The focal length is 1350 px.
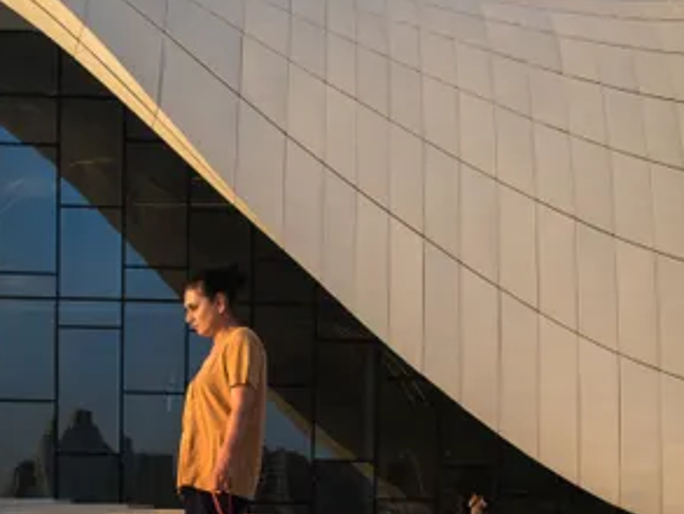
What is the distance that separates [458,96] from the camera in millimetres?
18043

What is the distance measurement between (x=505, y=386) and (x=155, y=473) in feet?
23.2

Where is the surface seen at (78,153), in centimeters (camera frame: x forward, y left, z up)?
(2242, 439, 173)

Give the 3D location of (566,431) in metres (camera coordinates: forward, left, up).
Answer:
(17.18, -2.85, -2.21)

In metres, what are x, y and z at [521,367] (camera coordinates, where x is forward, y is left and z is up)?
(17.15, -2.28, -1.41)

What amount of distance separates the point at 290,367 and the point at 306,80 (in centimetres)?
586

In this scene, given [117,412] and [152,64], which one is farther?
[117,412]

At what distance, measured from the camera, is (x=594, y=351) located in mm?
17257

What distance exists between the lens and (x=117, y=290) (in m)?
22.1

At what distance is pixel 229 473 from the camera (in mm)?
6587

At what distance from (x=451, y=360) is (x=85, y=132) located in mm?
8497

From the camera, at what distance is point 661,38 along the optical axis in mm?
19357

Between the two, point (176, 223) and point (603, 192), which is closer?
point (603, 192)

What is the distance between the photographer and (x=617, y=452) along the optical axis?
56.3 ft

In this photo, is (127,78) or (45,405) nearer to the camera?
(127,78)

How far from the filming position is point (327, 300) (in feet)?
72.3

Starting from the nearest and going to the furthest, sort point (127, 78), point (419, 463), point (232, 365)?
point (232, 365), point (127, 78), point (419, 463)

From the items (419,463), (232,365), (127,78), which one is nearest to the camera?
(232,365)

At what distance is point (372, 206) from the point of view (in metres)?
17.2

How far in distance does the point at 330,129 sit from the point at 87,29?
3309mm

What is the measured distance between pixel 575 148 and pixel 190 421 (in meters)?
12.0

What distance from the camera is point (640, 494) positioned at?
1715cm

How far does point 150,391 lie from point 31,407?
6.43 feet
